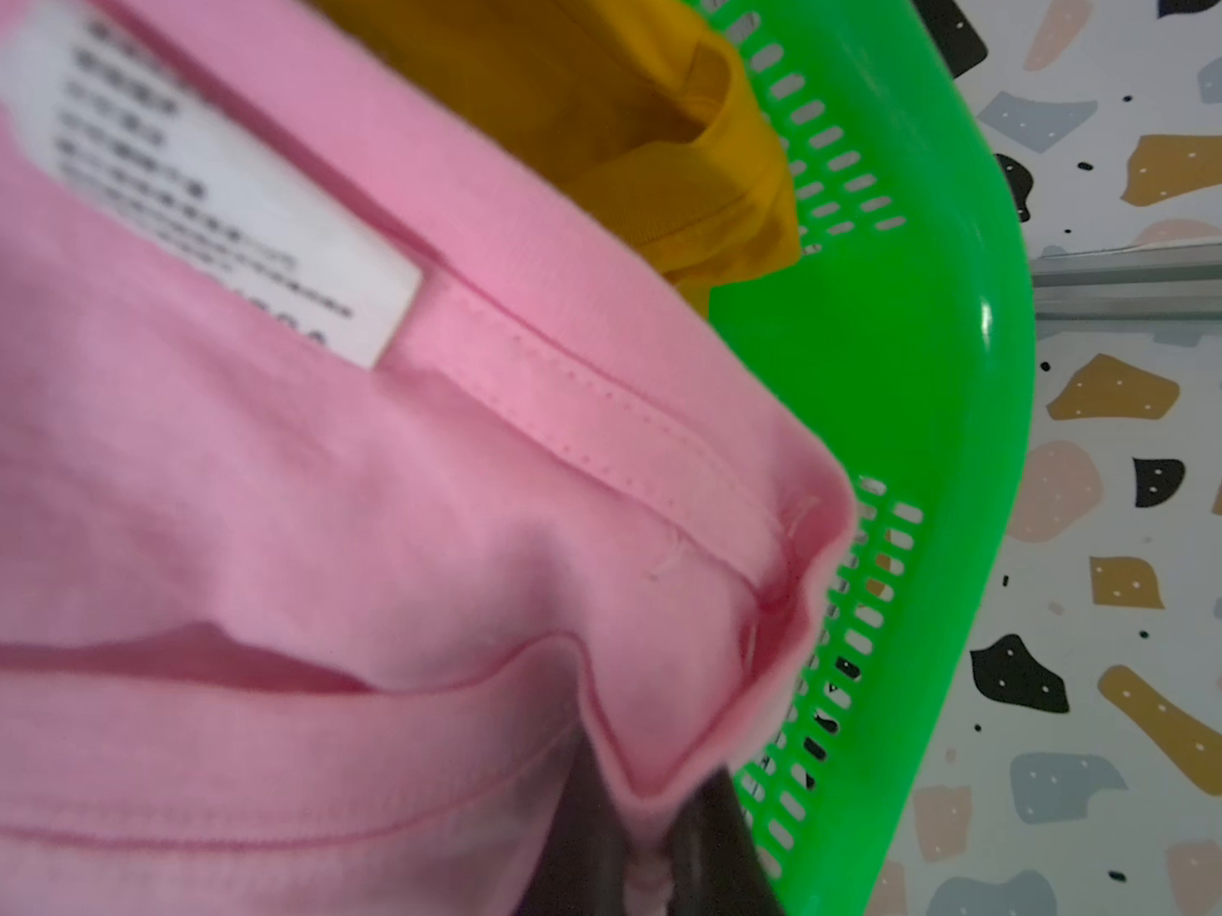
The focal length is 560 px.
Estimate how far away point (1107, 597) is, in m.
0.267
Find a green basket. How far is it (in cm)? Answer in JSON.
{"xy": [887, 335], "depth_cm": 16.2}
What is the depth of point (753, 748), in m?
0.082
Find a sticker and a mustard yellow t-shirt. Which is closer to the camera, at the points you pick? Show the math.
Sticker: pixel (115, 126), depth ≈ 5.2 cm
Mustard yellow t-shirt: pixel (498, 8), depth ≈ 11.1 cm
Comparison: 5.2 < 11.1
Answer: sticker
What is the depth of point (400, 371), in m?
0.071
